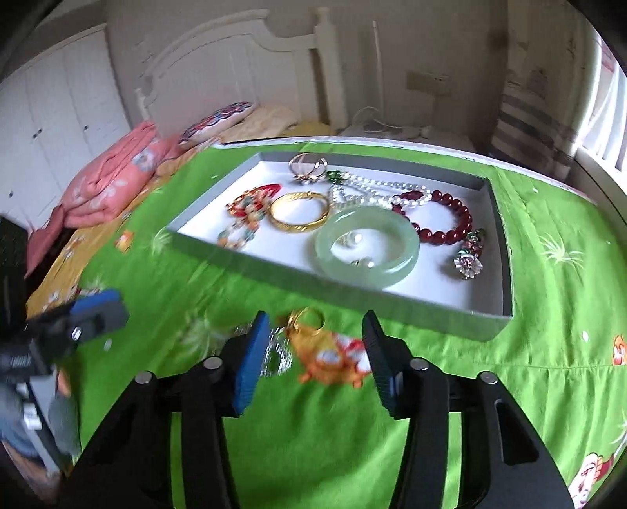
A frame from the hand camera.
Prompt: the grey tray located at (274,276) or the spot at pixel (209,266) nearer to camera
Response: the grey tray located at (274,276)

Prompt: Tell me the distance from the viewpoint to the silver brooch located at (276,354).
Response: approx. 14.2 centimeters

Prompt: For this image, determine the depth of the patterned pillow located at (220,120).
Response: approx. 79.4 centimeters

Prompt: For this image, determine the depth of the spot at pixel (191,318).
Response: approx. 16.9 centimeters

